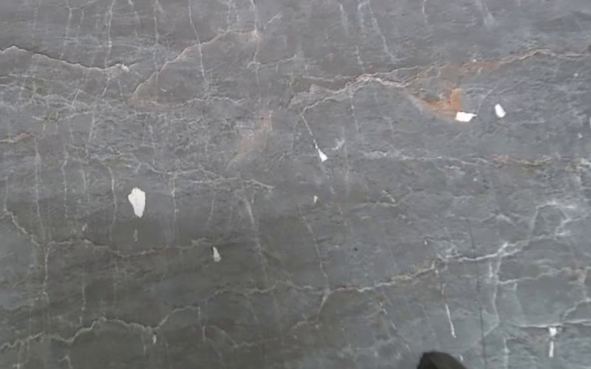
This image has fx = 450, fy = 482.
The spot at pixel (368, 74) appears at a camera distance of 19.3 centimeters.
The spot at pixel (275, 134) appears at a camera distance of 17.7 centimeters.
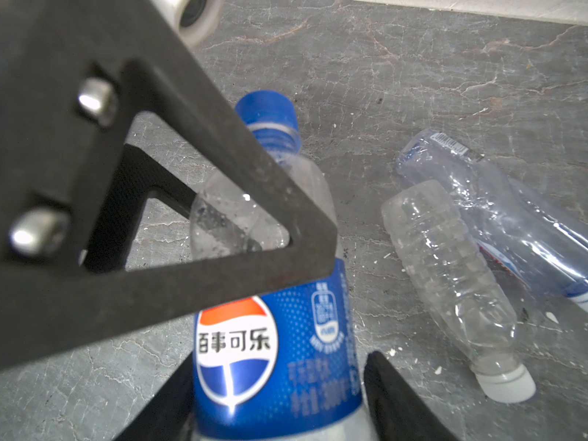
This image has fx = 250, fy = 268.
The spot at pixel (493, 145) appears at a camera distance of 27.3 centimeters.
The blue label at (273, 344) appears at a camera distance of 6.7 centimeters.
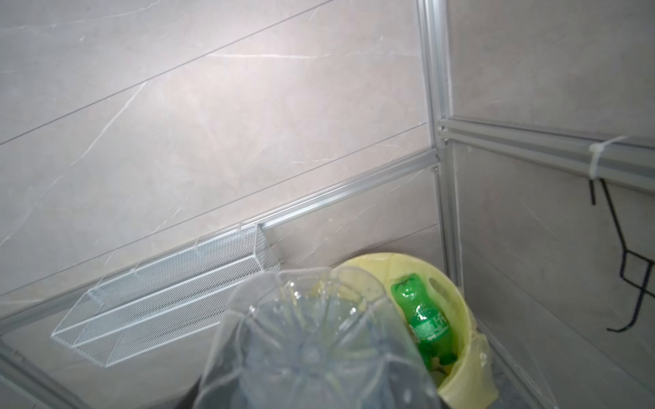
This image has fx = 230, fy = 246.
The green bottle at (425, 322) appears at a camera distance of 40.6 centimeters.
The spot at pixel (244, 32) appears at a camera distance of 39.3 centimeters.
